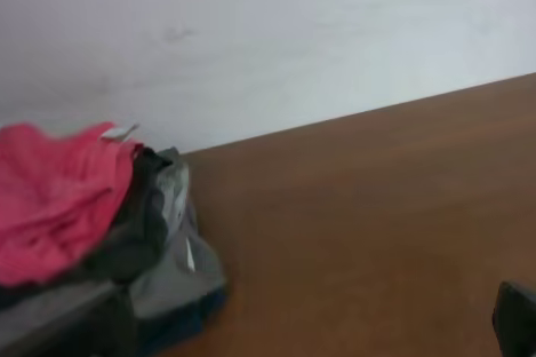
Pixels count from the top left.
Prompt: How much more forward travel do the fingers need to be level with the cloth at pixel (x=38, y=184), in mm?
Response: 219

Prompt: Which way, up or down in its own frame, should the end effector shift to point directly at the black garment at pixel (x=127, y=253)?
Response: down

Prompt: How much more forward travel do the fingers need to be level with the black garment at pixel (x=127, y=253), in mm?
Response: 149

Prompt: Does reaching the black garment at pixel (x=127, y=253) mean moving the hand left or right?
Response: left

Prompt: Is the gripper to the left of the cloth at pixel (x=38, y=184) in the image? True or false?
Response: false

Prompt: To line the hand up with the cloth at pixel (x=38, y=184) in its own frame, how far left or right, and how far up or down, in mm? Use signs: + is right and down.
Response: [-250, 83]

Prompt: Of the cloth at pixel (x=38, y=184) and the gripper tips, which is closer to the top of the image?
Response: the cloth at pixel (x=38, y=184)

